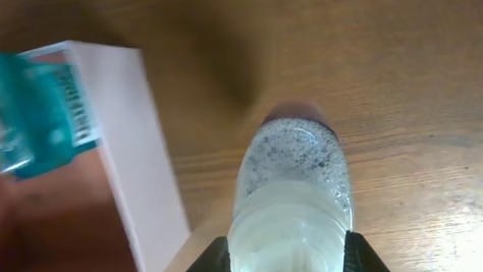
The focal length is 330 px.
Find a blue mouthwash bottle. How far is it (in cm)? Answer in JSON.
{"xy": [22, 122], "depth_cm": 18.8}
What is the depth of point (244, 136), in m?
0.312
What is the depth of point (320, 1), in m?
0.282
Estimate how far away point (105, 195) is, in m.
0.341
